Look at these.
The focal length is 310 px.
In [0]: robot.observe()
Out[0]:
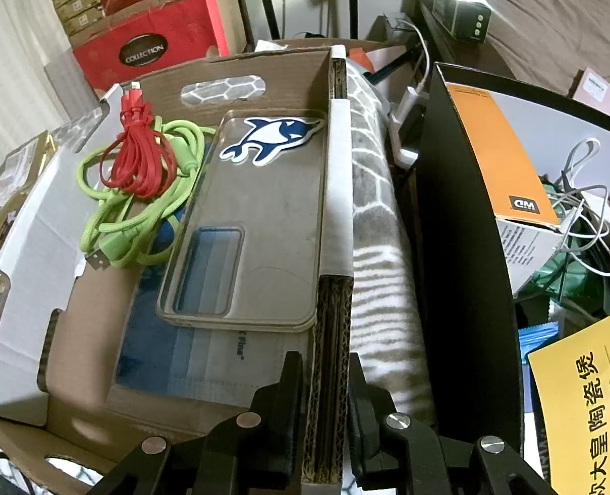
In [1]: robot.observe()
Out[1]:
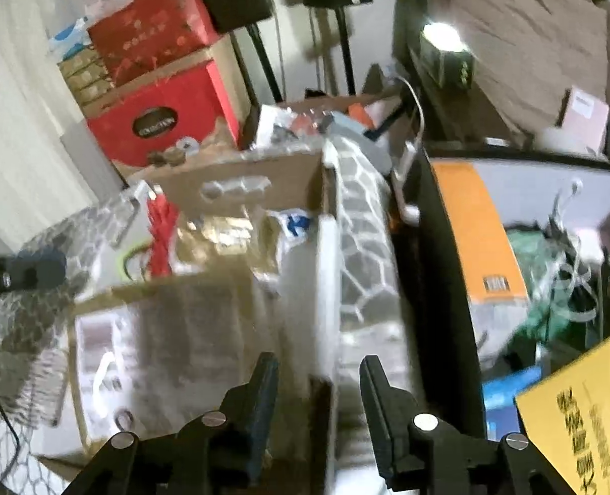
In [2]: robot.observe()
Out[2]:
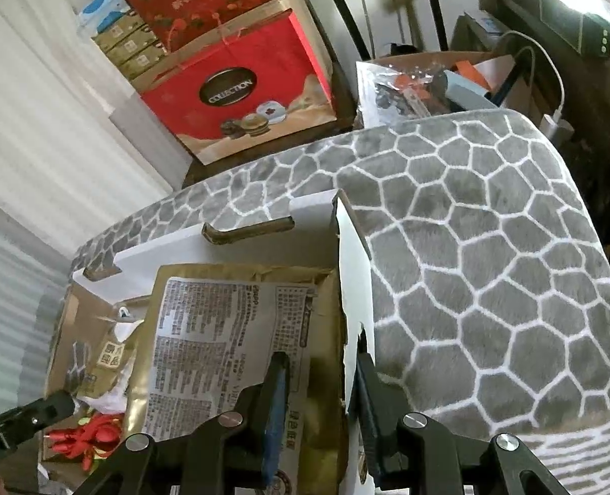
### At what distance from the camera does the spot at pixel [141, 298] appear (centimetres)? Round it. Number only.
23

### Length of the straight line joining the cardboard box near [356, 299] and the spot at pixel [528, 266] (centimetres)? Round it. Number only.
11

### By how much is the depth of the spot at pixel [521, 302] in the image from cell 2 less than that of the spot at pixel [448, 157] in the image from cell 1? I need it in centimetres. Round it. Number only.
10

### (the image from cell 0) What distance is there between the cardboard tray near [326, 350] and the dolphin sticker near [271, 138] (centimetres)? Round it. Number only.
16

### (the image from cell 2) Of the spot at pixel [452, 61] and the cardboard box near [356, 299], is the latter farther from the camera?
No.

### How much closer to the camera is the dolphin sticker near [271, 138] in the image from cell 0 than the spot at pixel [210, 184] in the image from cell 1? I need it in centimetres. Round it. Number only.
6

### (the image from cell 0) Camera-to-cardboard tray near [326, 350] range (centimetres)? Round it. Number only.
8

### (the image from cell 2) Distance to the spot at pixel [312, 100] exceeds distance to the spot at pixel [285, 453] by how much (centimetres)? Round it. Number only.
46

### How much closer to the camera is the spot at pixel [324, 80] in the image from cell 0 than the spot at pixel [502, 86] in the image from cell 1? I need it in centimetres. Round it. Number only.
37

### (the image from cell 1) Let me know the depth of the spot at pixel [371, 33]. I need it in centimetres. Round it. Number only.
85

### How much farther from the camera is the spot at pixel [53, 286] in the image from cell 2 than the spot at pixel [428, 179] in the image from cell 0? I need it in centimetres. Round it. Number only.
23

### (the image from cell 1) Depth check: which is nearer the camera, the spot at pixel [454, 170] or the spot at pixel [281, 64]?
spot at pixel [454, 170]

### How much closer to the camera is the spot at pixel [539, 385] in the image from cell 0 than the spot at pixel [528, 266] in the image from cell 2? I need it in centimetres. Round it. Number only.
3

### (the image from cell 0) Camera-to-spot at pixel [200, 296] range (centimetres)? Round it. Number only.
15

